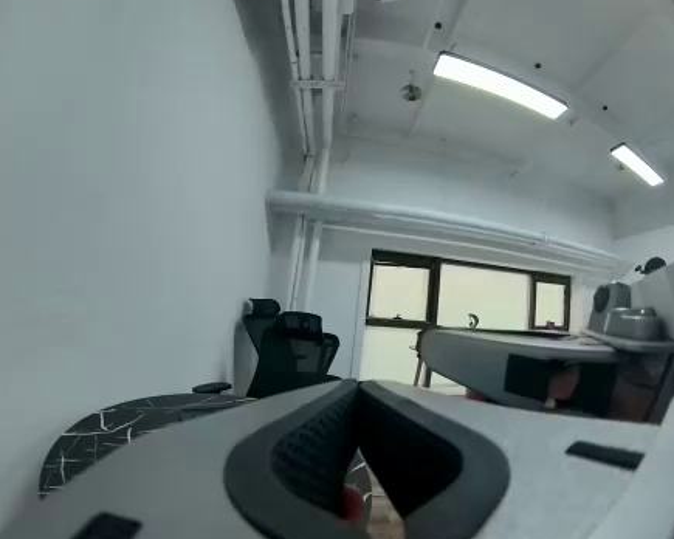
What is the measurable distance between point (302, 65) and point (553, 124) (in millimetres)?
2964

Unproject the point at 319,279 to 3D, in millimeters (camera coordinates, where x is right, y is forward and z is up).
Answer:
(-193, 2609, -113)

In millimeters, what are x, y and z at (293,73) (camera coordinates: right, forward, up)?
(-351, 1431, 1463)

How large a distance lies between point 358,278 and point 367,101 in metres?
2.084

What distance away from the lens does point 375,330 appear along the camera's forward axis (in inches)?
108.25

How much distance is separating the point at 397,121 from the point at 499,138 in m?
1.410

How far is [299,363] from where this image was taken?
1.391m

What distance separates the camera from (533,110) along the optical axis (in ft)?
6.012

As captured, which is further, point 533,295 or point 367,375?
point 533,295

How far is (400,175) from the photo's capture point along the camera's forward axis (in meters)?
2.621

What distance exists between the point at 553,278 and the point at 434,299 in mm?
2445

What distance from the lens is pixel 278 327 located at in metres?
1.539

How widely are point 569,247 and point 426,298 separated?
6.926 feet

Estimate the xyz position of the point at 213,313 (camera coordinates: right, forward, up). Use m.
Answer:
(-0.836, 1.473, -0.296)

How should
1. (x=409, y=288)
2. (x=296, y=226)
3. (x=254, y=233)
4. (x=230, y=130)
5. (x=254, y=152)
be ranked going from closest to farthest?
(x=230, y=130), (x=254, y=152), (x=254, y=233), (x=296, y=226), (x=409, y=288)

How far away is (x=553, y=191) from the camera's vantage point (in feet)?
9.176

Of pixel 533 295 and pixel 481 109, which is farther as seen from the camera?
pixel 533 295

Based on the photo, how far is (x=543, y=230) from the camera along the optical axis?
2.671 m

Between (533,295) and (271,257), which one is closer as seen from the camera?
(271,257)

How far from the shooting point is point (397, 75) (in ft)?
6.326

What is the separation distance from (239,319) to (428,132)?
10.277 feet

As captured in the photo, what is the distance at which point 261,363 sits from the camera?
141.9cm

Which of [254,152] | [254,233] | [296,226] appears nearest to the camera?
[254,152]
